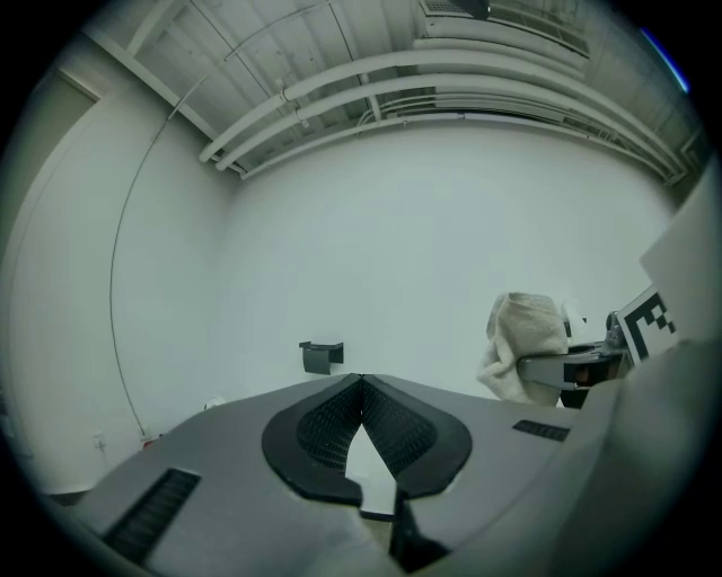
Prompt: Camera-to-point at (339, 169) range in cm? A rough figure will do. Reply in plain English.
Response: Around 108 cm.

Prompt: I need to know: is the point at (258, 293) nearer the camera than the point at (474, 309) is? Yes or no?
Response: No.

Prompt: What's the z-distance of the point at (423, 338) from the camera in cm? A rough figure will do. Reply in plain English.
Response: 72 cm from the camera.

